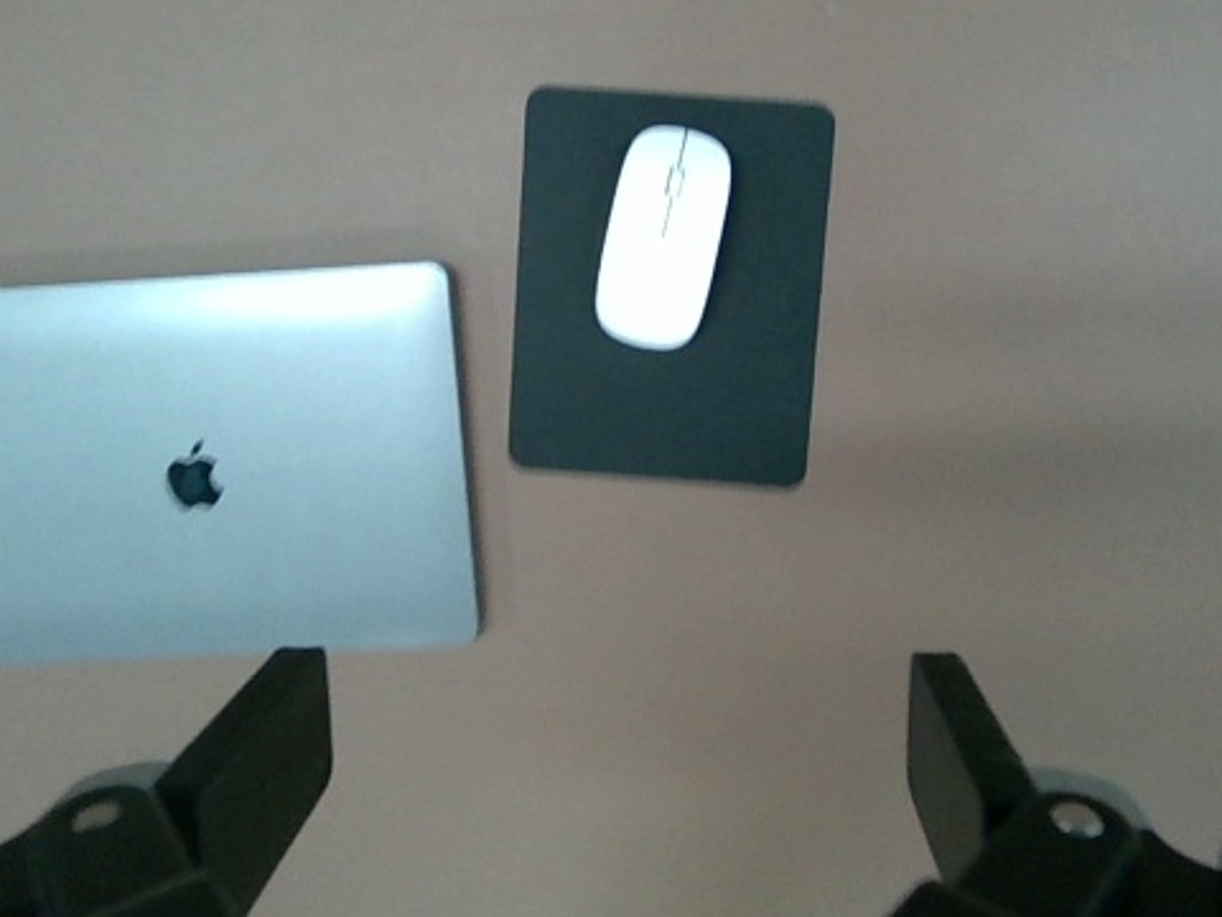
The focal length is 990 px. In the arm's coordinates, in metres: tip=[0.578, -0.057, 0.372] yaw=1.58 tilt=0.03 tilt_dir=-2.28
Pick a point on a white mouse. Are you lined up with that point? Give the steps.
White mouse: at (668, 210)
Going straight down, the gripper lands at: (675, 394)
Error right in the picture ≈ -0.001 m
Error up in the picture ≈ 0.099 m
Picture right, in the arm's axes = (cos(yaw), sin(yaw)) = (cos(1.58), sin(1.58)) = (-0.009, 1.000)
Picture up, in the arm's axes = (-sin(yaw), cos(yaw)) = (-1.000, -0.009)
Move = error right * picture right + error up * picture up = -0.001 * (-0.009, 1.000) + 0.099 * (-1.000, -0.009) = (-0.099, -0.002) m
Target = tip + move = (0.578, -0.057) + (-0.099, -0.002) = (0.479, -0.059) m
Length of the move = sqrt((-0.099)^2 + (-0.002)^2) = 0.099 m
Lined up (within 0.02 m)? 0.099 >= 0.02, so no
